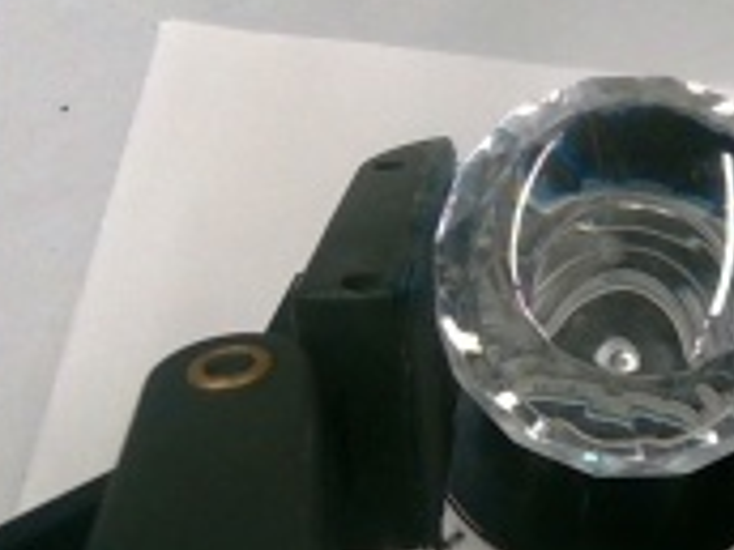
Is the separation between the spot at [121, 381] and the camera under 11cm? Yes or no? no
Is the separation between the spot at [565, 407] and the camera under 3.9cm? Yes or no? no
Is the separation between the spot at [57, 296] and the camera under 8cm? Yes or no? no
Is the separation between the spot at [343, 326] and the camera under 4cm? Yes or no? no
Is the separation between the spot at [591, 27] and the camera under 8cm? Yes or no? no
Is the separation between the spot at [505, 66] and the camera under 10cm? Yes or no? no
